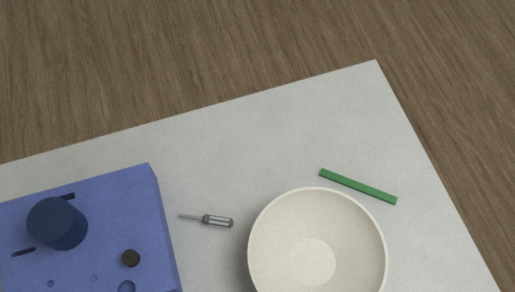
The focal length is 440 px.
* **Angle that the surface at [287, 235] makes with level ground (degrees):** 41
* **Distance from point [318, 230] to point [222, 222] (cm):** 13
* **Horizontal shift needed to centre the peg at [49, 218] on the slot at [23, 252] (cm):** 5
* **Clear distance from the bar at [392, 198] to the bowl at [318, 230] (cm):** 5
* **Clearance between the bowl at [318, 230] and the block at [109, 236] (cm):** 9
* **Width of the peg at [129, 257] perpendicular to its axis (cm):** 2
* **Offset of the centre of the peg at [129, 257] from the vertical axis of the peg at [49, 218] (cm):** 9
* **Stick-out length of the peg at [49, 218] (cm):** 5
